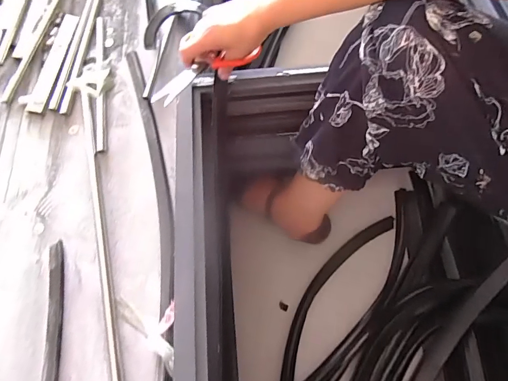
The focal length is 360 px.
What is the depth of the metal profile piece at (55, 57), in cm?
99.4
